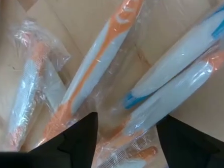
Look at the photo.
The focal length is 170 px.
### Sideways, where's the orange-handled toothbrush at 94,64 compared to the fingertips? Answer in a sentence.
Relative to the jaws, the side-to-side position of the orange-handled toothbrush at 94,64 is 19 mm to the left.

